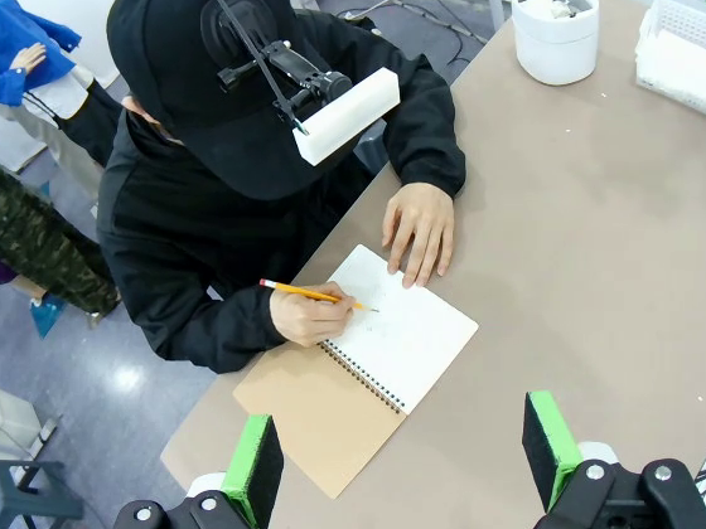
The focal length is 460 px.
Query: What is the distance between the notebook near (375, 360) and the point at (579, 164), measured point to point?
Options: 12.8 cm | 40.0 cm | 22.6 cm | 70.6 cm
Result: 40.0 cm
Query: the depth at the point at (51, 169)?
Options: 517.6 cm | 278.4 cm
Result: 278.4 cm
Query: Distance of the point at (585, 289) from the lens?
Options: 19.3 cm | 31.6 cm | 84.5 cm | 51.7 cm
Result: 51.7 cm
